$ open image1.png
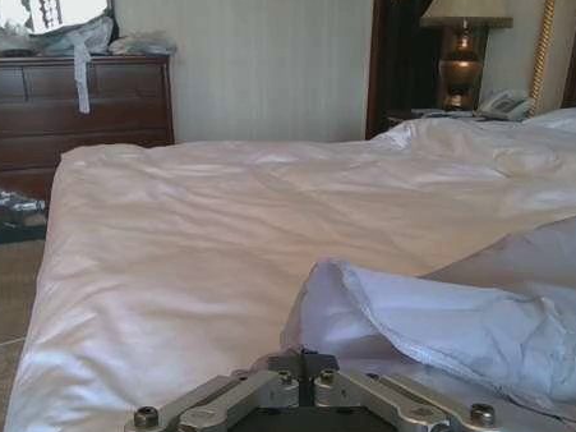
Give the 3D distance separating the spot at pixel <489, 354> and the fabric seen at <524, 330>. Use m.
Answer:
0.041 m.
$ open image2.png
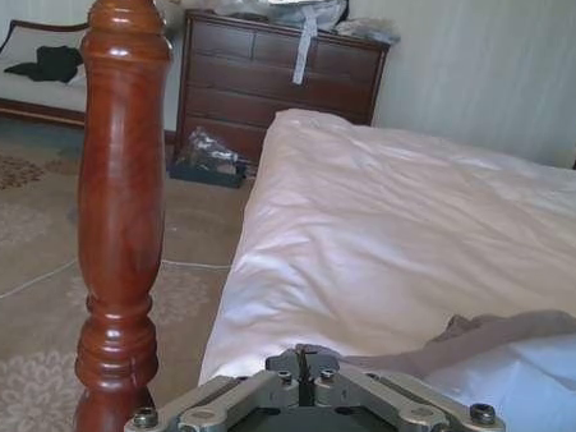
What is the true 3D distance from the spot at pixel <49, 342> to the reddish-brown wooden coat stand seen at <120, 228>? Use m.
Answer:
0.959 m.
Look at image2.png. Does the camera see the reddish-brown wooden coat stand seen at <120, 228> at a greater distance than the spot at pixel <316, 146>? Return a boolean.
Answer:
False
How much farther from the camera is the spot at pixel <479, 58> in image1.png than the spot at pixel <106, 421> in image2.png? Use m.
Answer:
2.021 m.
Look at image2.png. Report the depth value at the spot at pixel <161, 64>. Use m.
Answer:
0.518 m.
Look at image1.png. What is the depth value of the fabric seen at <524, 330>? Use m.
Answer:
0.350 m.
